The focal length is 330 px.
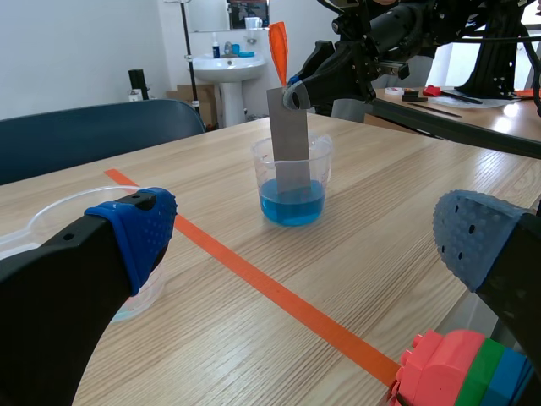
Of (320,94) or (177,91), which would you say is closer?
(320,94)

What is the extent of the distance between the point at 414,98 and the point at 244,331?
0.905 m

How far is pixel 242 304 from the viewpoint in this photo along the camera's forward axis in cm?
28.2

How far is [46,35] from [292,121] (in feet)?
6.763

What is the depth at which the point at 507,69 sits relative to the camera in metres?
0.978

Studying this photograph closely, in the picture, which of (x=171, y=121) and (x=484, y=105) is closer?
(x=171, y=121)

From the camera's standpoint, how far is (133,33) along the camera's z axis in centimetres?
223.5

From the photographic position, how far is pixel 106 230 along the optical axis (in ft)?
0.269

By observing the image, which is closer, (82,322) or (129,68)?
(82,322)

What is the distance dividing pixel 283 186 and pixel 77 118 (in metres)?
0.518

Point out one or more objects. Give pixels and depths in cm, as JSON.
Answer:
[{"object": "plate", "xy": [289, 139], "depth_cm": 35.8}, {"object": "coloured toy block", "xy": [461, 372], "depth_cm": 17.0}]

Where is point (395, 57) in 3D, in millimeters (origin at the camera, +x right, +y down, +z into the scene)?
(119, -149, 323)

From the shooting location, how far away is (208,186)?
1.624ft

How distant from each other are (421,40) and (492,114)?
56.8 cm

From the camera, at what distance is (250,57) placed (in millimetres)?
2527

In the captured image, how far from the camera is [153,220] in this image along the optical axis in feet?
0.325

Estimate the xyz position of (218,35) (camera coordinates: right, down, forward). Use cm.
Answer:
(-41.1, -129.9, 247.8)

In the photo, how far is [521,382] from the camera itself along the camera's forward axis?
15.6cm
